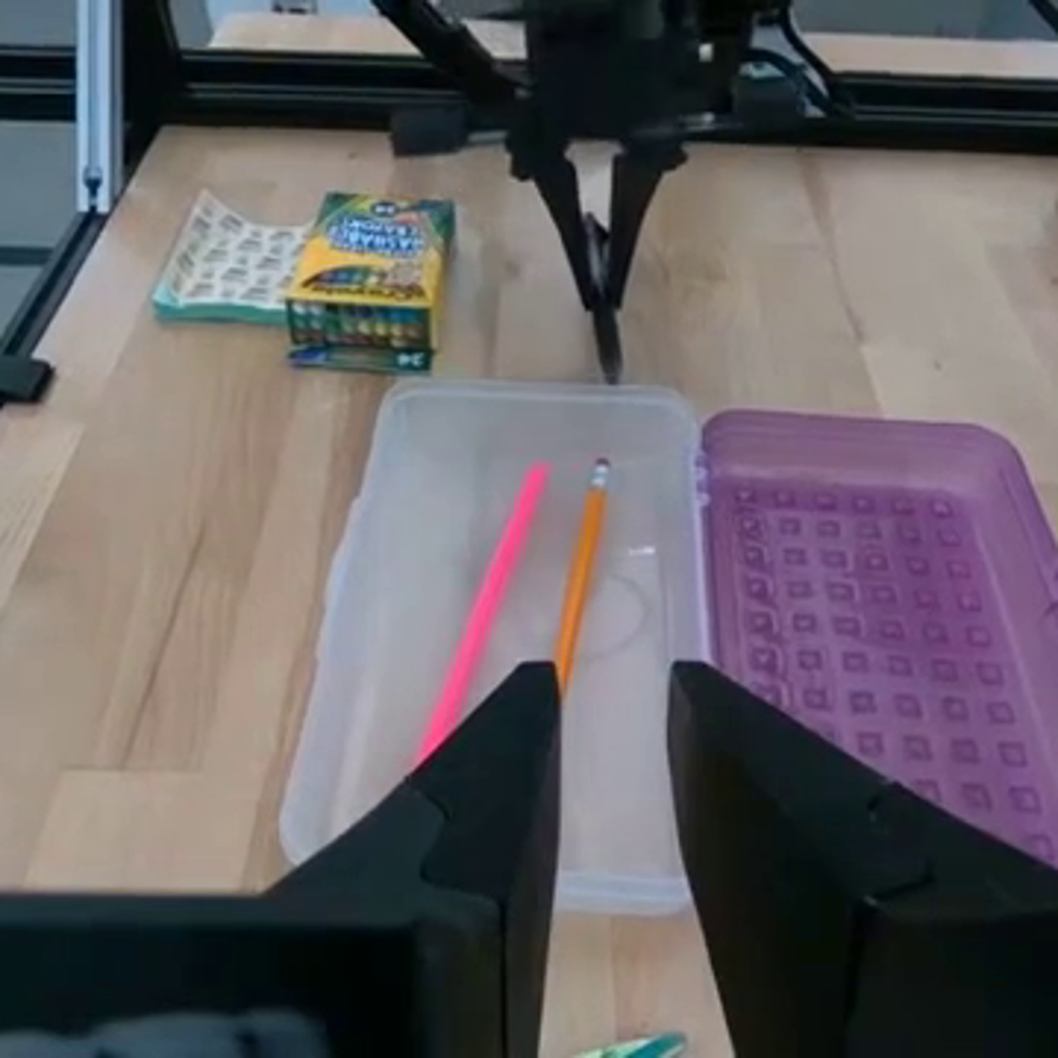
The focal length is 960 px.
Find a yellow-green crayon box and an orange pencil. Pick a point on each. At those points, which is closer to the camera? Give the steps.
Yellow-green crayon box: at (374, 260), depth ≈ 48.2 cm
Orange pencil: at (603, 468), depth ≈ 41.9 cm
Compare the depths: 41.9 < 48.2
Closer to the camera: orange pencil
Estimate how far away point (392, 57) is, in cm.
64.3
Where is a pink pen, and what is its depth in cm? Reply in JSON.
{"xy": [504, 559], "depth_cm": 38.7}
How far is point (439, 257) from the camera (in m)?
0.49
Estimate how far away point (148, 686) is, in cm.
35.1
